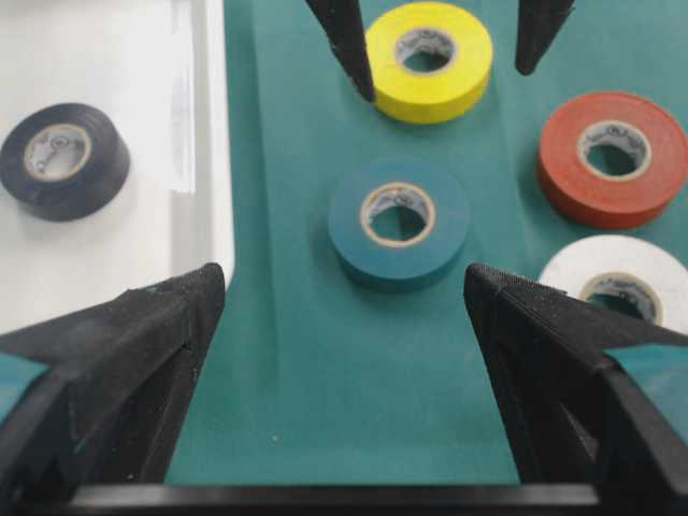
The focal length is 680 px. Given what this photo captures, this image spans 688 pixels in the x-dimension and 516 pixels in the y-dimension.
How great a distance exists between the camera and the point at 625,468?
90 mm

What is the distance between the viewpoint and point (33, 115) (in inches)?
15.11

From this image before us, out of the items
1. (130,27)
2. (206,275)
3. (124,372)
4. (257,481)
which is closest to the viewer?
(124,372)

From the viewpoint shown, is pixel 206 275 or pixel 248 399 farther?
pixel 248 399

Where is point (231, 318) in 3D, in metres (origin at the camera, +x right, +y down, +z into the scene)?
(-0.052, 0.033, 0.345)

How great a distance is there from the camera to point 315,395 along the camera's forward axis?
0.324 metres

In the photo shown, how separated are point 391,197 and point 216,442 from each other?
14.9 centimetres

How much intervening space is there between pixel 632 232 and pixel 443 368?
0.121 meters

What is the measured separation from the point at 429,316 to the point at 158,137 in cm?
18.9

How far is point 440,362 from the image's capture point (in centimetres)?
32.6

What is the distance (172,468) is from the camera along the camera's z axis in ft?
1.035

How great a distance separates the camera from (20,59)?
0.434 m

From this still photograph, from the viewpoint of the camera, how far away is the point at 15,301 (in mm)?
357

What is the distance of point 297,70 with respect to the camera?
41.2 centimetres

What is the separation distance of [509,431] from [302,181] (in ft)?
0.844

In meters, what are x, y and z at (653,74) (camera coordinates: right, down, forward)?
(0.182, -0.102, 0.389)

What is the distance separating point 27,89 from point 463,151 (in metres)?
0.269

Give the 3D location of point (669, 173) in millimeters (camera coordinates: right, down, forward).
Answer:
(166, -39, 339)

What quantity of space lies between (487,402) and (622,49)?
228 millimetres

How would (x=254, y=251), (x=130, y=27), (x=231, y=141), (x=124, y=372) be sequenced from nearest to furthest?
(x=124, y=372)
(x=254, y=251)
(x=231, y=141)
(x=130, y=27)

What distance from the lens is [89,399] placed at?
0.096 meters

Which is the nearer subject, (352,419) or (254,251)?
(352,419)

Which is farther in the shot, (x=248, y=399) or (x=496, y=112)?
(x=496, y=112)
